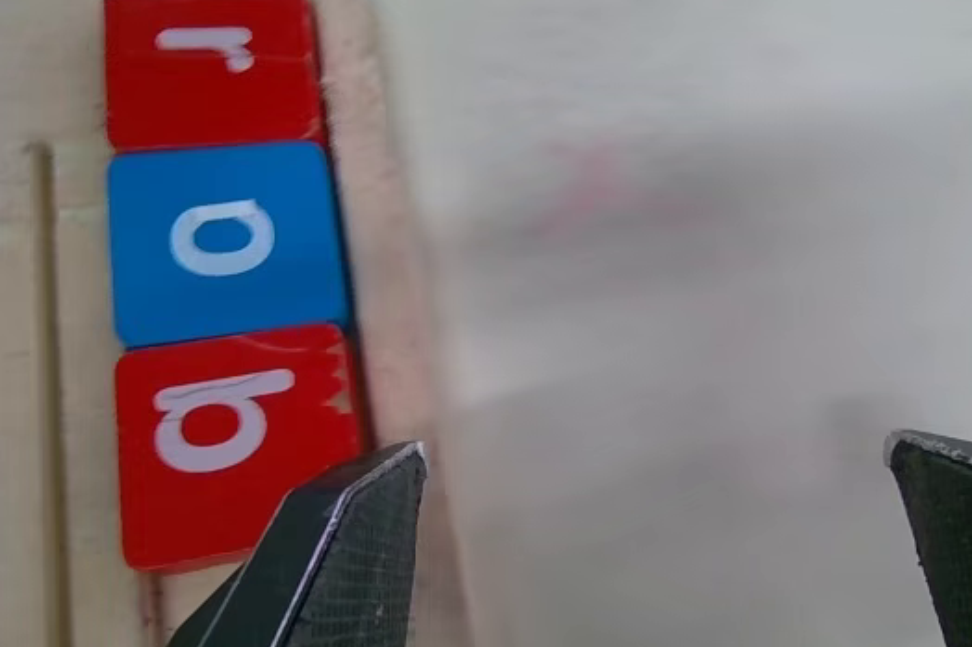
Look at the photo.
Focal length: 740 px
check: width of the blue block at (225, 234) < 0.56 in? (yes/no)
no

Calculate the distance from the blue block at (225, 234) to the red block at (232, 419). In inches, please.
1

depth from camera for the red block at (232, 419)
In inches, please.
4

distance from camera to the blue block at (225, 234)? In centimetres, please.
11

